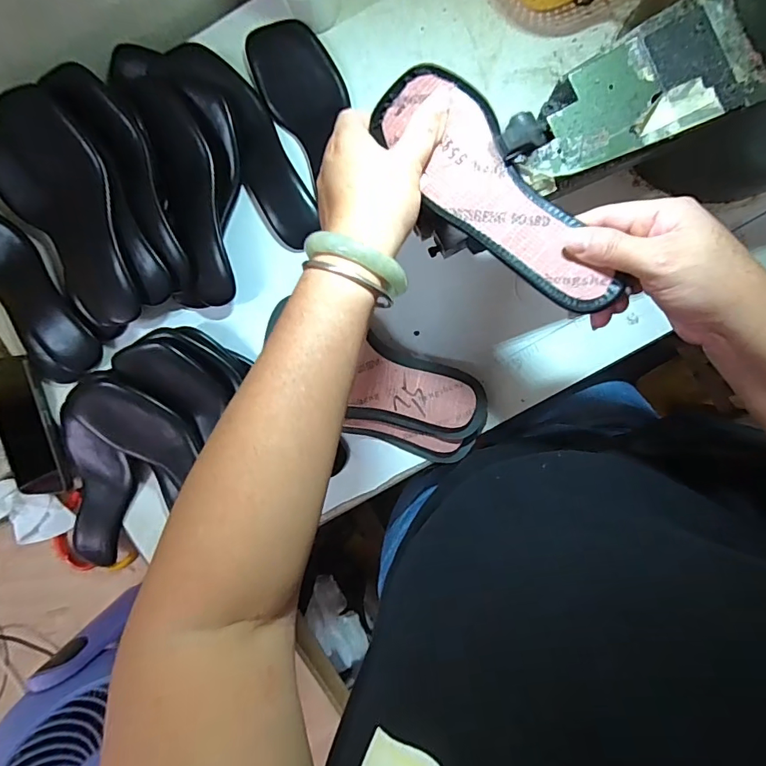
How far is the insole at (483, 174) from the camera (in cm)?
31.3
